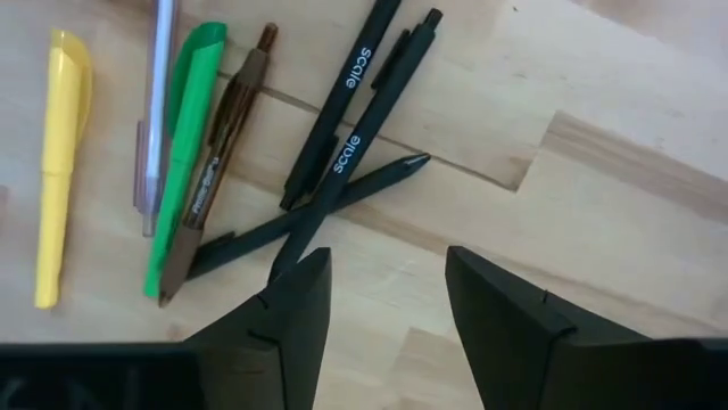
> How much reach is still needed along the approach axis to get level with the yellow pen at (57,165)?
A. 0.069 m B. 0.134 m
A. 0.069 m
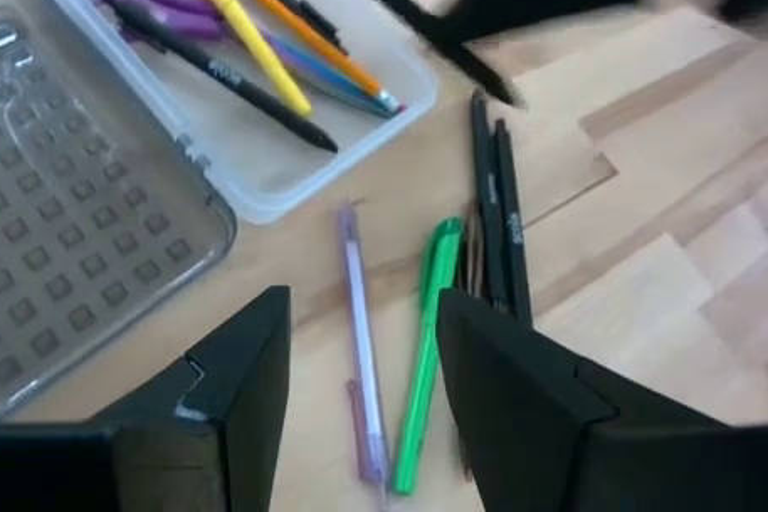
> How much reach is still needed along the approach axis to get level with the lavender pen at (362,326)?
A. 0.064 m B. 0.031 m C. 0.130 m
C. 0.130 m
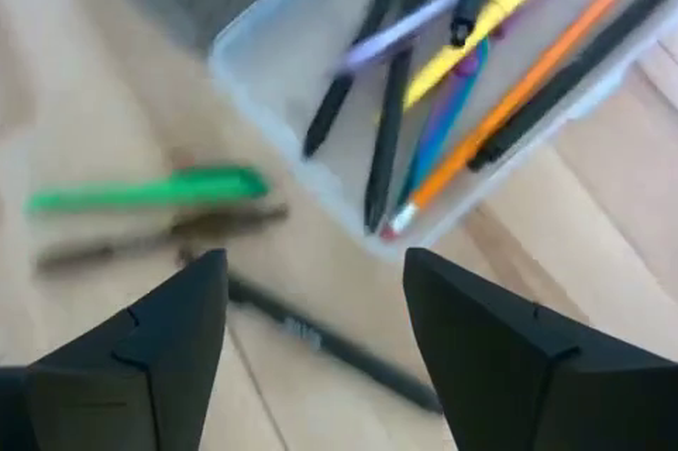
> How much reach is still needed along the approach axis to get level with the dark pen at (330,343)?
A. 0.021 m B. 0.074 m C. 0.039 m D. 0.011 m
B. 0.074 m
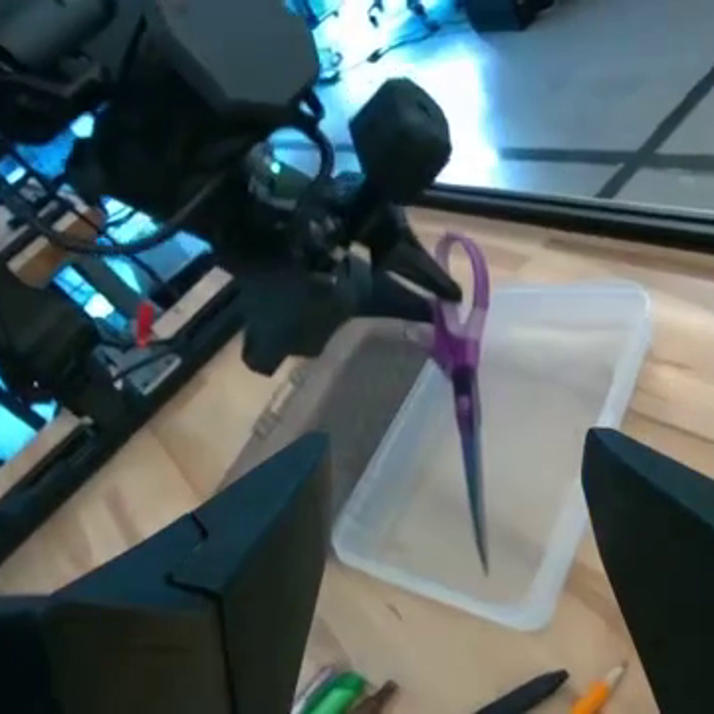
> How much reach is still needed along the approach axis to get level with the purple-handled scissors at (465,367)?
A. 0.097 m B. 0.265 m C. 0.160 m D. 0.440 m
B. 0.265 m
